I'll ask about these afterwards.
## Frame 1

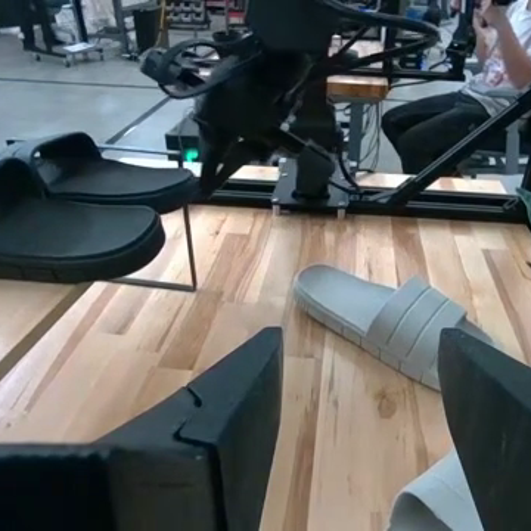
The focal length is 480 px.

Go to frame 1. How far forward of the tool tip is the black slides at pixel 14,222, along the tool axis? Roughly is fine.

276 millimeters

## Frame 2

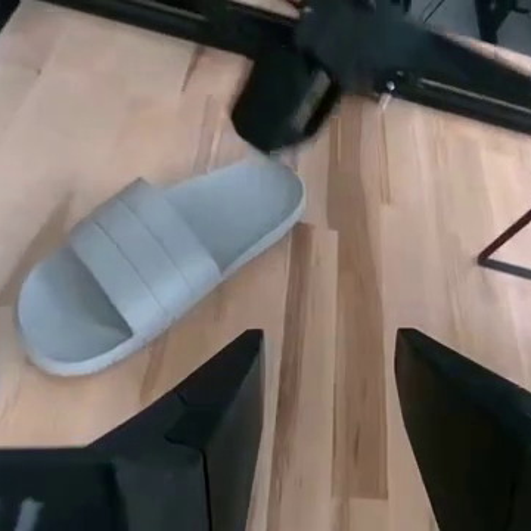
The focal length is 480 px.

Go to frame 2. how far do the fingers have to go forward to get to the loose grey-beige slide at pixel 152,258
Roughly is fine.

215 millimeters

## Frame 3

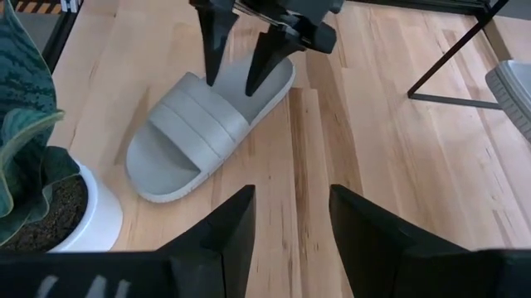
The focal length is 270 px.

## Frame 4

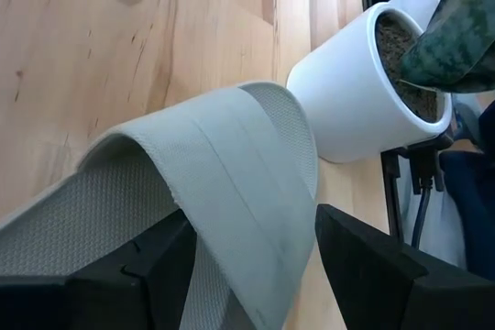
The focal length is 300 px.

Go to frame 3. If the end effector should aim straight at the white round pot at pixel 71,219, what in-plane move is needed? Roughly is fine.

169 millimeters left and 71 millimeters down

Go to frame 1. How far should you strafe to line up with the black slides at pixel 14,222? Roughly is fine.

264 millimeters left

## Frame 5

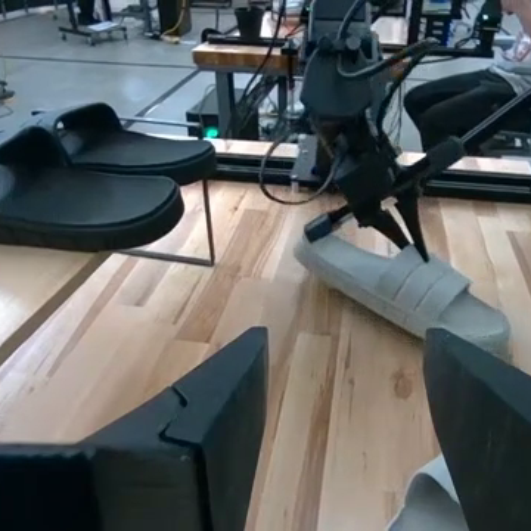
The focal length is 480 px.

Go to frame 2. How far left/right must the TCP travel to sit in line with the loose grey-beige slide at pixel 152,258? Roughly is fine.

107 millimeters left

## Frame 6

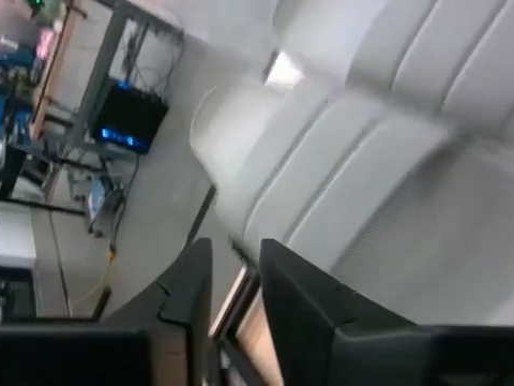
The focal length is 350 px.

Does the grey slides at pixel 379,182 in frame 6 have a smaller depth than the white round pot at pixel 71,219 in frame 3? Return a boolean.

true

